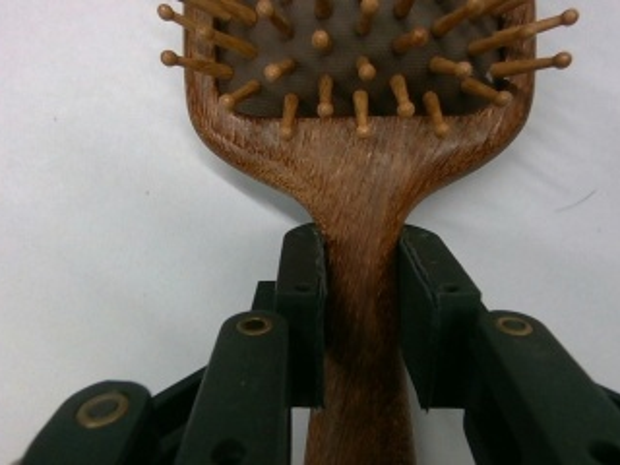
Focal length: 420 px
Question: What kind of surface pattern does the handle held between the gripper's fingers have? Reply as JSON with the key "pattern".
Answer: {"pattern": "wood grain"}

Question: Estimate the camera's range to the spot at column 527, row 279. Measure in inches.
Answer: The depth of the spot at column 527, row 279 is 4.3 inches.

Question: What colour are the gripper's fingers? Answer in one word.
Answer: Black

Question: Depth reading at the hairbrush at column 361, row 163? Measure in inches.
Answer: The hairbrush at column 361, row 163 is at a depth of 3.3 inches.

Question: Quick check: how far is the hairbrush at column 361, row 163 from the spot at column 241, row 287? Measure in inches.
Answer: The hairbrush at column 361, row 163 and the spot at column 241, row 287 sit about 2.0 inches from each other.

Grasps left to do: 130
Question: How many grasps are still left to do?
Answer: 130 grasps

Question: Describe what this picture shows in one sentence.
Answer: A black two-fingered gripper is positioned around the handle of a brown wooden paddle hairbrush with wooden bristles, over a plain white surface.

